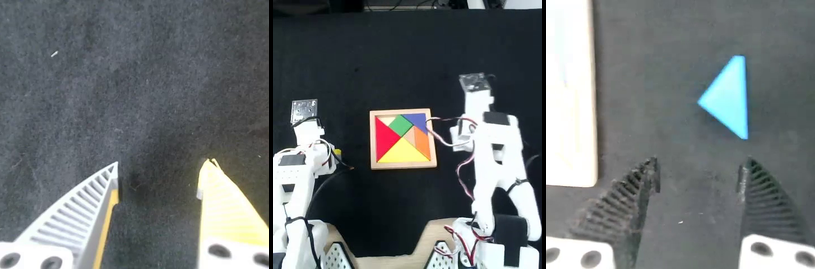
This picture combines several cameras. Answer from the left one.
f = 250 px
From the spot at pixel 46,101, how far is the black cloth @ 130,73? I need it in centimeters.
4.5 cm
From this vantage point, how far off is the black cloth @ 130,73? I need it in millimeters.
131 mm
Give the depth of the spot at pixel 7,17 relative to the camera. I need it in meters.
0.130 m
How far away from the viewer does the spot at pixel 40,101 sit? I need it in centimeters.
13.2 cm
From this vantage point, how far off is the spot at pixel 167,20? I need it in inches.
5.1 in
